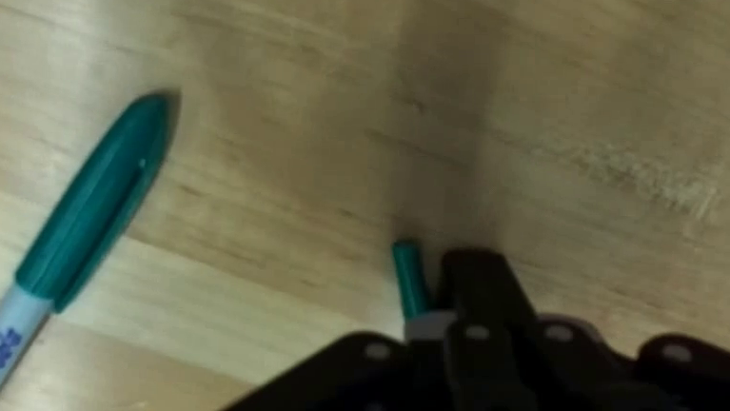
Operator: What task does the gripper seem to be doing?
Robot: Handling a thin green-tipped object
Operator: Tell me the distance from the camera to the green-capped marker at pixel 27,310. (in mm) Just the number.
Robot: 158
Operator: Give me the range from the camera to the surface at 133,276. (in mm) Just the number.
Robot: 167
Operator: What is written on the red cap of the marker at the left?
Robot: The cap is green, with no visible writing.
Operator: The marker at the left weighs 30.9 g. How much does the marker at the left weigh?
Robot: The marker at the left weighs 30.9 g.
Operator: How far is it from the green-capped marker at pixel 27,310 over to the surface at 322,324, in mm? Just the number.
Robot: 68
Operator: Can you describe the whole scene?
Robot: A light wooden surface is seen from close up, with a marker lying at the left that has a green cap and a pale barrel. Black gripper fingers come in from the bottom, next to a thin green-tipped object. A rough, scuffed patch of wood shows at the right.
